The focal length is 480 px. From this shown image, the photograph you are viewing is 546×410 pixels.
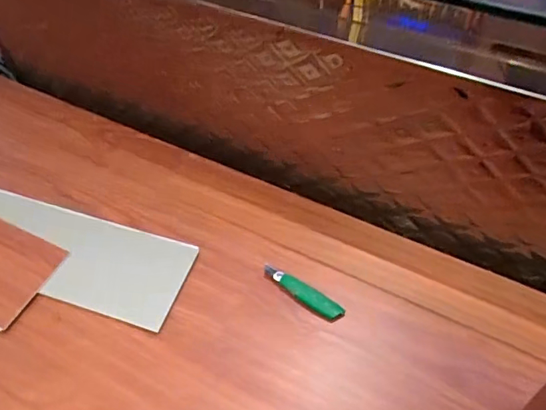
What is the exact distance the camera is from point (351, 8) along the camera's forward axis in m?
0.875

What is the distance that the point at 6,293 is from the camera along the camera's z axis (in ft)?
3.215

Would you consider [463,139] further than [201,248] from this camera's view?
No

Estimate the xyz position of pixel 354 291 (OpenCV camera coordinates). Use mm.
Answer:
(161, 171, 963)

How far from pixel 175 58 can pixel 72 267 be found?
0.517 metres

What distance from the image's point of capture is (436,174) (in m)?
0.919

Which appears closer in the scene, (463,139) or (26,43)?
(463,139)

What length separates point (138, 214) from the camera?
111.4 cm

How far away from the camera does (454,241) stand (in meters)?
1.018

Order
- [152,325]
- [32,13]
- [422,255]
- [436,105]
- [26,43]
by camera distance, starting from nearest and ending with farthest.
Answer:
1. [436,105]
2. [152,325]
3. [422,255]
4. [32,13]
5. [26,43]

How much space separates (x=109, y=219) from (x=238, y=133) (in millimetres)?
360

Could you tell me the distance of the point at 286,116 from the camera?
1.037 m

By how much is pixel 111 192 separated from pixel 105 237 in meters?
0.148

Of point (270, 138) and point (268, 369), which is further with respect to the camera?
point (270, 138)

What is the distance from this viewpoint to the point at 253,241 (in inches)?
41.09

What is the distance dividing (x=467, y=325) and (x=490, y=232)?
19.2 cm

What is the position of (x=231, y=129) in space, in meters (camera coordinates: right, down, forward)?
(-0.099, -0.181, 1.161)

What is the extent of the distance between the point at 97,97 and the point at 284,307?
0.799 metres

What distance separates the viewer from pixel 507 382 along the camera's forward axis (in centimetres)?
82.3

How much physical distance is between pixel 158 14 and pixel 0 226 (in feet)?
1.923

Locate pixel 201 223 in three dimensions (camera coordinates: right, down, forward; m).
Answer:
(-0.159, 0.042, 1.079)

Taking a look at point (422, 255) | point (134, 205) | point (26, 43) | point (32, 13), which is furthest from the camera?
point (26, 43)

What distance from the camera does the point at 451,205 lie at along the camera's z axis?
37.98 inches
